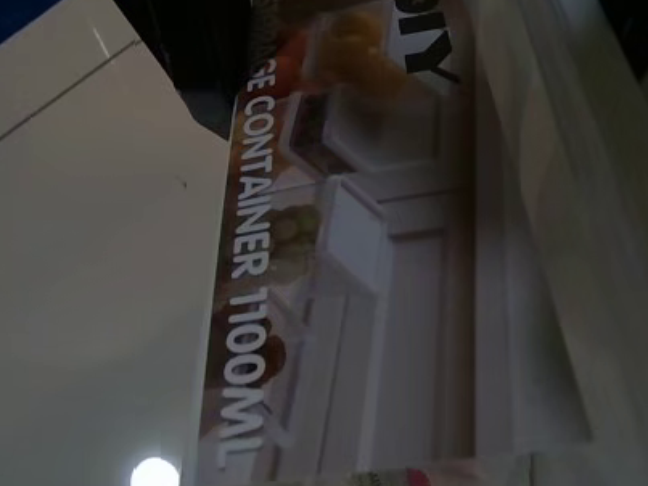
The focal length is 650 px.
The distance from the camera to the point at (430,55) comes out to 0.091 m.
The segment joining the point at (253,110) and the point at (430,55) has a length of 0.027 m.
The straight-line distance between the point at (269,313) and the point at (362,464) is 0.020 m.
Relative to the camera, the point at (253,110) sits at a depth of 0.088 m.
